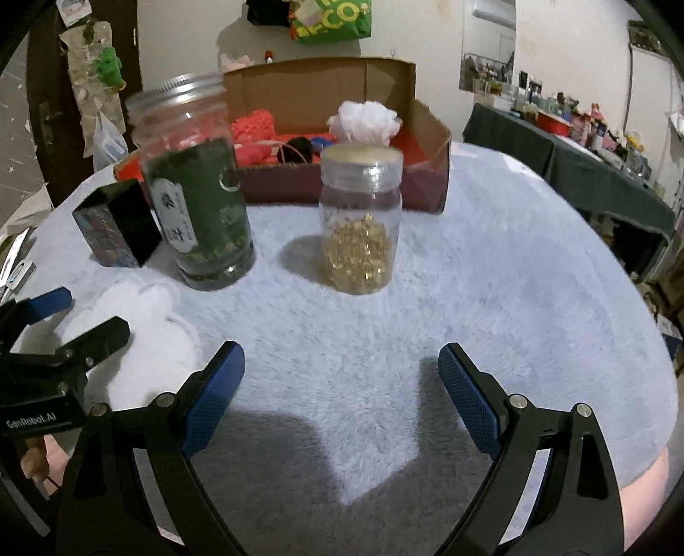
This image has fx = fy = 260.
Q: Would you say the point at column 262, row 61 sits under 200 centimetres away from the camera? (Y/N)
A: Y
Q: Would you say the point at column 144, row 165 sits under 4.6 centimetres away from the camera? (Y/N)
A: N
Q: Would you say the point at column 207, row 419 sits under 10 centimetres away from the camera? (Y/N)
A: Y
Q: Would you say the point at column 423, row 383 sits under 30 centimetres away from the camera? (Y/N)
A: Y
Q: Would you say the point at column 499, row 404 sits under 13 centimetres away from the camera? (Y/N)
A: Y
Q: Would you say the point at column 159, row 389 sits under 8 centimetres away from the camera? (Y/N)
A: N
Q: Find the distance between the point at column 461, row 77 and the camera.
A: around 90.4 centimetres
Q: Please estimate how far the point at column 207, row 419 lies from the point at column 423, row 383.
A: around 9.2 centimetres
